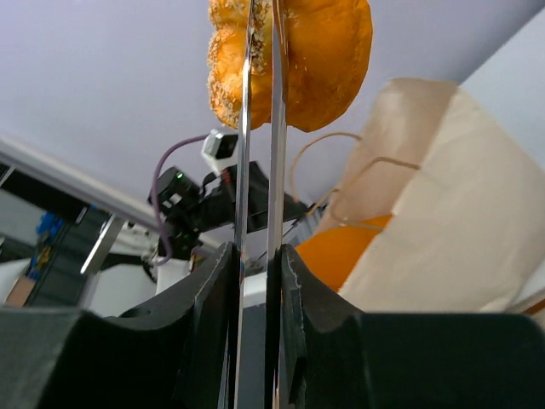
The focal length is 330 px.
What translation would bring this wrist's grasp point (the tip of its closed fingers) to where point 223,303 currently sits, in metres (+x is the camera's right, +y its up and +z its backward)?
(-0.010, -0.015, 0.039)

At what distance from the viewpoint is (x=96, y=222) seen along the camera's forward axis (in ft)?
9.70

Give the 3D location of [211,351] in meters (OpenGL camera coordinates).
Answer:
(-0.017, -0.039, -0.091)

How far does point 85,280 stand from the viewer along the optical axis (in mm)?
2555

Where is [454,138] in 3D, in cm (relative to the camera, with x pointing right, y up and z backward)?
(18.7, 7.3, -34.1)

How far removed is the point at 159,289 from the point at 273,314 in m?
0.59

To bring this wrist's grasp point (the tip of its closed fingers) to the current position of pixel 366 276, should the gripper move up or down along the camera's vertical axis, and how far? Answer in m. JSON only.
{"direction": "down", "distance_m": 0.057}

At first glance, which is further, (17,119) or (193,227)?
(17,119)

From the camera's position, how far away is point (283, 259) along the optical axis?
120 millimetres

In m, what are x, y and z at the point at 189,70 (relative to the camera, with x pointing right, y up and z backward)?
(-0.180, 0.301, -0.716)

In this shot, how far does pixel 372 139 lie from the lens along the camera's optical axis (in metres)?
0.45

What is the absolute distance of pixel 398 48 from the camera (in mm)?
743

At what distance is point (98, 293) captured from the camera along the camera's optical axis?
2.54 m

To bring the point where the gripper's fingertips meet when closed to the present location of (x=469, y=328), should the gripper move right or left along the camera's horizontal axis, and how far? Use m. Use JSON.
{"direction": "right", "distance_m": 0.026}

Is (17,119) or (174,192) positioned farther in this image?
(17,119)

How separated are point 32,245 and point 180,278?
2.83 meters

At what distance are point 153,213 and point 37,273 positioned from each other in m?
2.06

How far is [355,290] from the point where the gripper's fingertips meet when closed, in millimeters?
253

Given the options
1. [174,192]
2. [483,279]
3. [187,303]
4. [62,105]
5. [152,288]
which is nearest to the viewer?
[187,303]

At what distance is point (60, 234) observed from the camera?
271.1cm

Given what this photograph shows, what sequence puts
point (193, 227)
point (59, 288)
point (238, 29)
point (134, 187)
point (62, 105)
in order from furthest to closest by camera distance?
point (59, 288) > point (134, 187) > point (62, 105) > point (193, 227) > point (238, 29)

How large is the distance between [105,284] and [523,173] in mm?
2830

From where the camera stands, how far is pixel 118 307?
8.408 feet

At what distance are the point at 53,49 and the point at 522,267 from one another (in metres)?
0.90

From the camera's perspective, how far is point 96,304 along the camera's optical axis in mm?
2478

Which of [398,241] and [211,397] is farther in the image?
[398,241]

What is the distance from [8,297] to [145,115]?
6.963 feet
